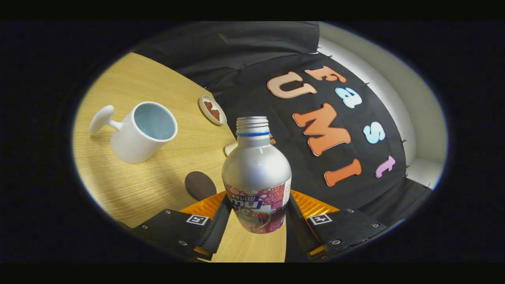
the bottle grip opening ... 6.2 centimeters.
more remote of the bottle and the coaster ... The coaster.
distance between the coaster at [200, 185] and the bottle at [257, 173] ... 23.1 centimeters.
